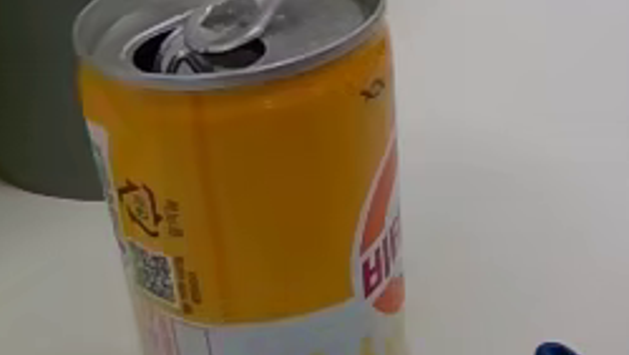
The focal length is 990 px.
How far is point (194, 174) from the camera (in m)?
0.150
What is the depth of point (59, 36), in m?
0.336
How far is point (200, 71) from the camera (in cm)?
15.2
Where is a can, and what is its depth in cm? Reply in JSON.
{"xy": [247, 154], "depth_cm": 14.7}
